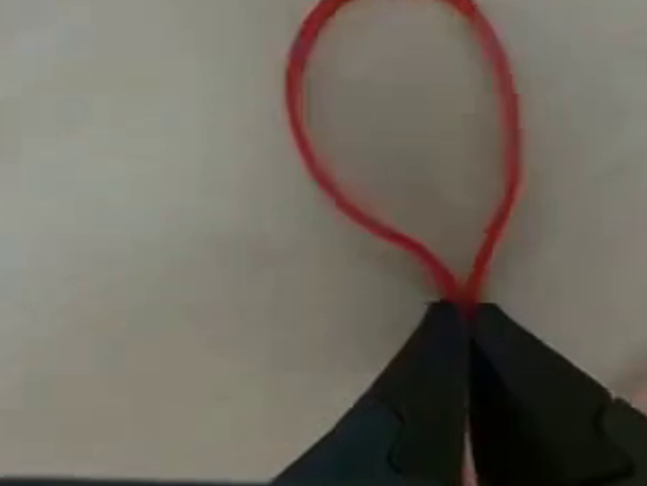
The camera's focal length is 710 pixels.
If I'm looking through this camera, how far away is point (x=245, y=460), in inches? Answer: 4.4 in, roughly.
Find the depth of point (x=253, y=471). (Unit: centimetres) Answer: Maybe 11.2 cm.
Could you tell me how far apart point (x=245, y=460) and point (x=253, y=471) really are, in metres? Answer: Around 0.002 m.
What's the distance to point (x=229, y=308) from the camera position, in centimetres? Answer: Looks like 10.8 cm.
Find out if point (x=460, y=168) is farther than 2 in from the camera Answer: Yep
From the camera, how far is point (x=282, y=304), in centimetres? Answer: I'd estimate 10.8 cm.
